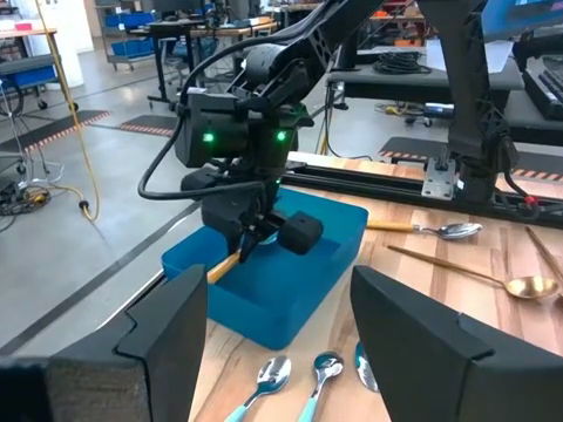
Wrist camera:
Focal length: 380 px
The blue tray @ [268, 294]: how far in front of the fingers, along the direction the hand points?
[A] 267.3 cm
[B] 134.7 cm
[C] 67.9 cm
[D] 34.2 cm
[D] 34.2 cm
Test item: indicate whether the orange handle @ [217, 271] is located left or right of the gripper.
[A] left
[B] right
[A] left
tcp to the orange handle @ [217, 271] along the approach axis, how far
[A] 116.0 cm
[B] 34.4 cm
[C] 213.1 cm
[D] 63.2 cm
[B] 34.4 cm
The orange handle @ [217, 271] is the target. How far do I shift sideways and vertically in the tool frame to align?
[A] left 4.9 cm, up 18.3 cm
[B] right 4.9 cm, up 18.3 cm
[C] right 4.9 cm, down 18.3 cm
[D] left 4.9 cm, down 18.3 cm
[D] left 4.9 cm, down 18.3 cm
